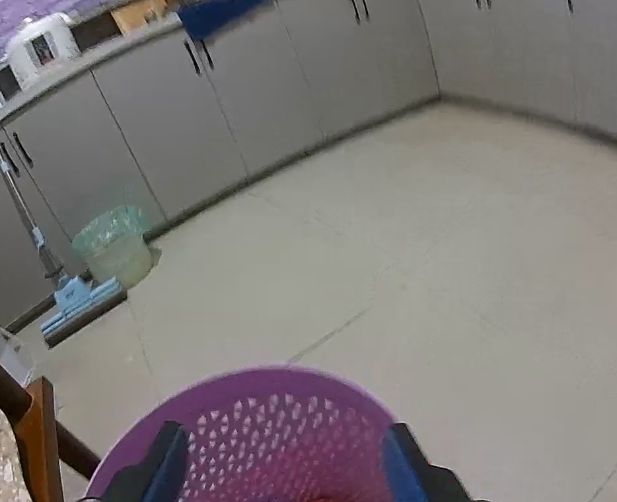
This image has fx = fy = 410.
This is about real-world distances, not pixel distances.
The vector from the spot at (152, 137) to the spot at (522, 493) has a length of 1.477 m.
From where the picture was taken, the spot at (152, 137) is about 1.362 m away.
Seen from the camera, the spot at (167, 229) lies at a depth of 1.522 m.
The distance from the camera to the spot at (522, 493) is 0.462 m.
